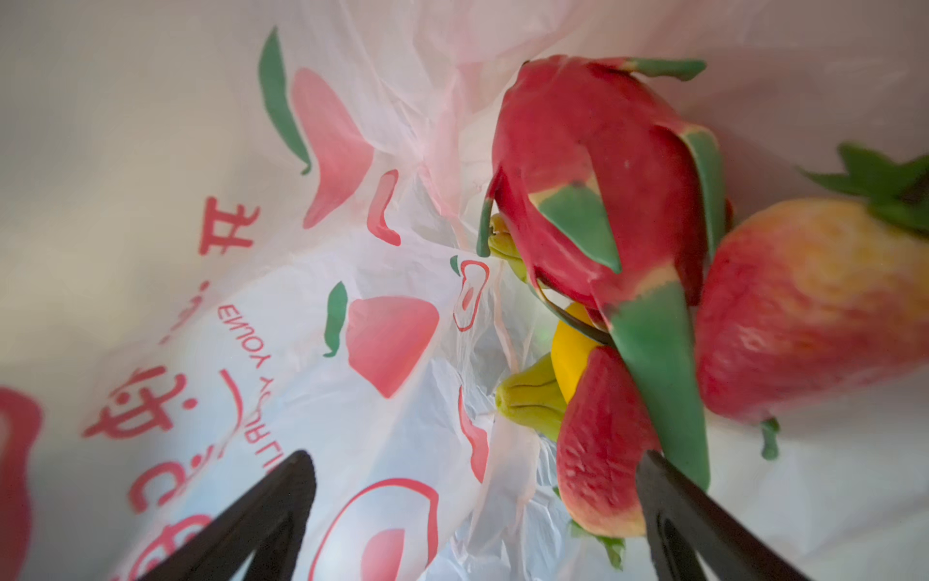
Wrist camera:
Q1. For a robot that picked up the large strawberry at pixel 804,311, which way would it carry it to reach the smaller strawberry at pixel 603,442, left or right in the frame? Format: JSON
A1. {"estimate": "left"}

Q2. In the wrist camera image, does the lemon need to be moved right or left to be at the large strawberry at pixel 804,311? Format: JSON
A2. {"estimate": "right"}

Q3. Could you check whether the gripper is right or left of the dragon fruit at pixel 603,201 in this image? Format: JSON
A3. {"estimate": "left"}

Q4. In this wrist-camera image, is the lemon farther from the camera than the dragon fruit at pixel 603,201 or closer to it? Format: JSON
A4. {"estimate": "farther"}

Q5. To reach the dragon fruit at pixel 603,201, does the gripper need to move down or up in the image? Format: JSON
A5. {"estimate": "up"}

